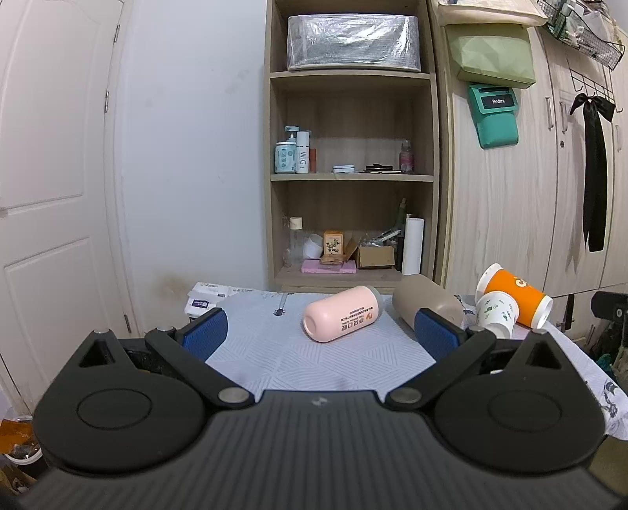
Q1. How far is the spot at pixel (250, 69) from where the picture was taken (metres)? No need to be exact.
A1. around 1.05 m

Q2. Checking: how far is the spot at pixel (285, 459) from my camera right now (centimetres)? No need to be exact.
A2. around 4 cm

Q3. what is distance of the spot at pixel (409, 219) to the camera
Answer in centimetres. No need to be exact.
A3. around 86 cm

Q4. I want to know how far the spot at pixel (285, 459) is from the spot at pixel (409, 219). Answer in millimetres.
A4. around 877 mm

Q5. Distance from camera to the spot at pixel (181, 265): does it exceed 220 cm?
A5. no

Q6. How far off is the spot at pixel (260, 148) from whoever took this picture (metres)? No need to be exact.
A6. around 1.12 m

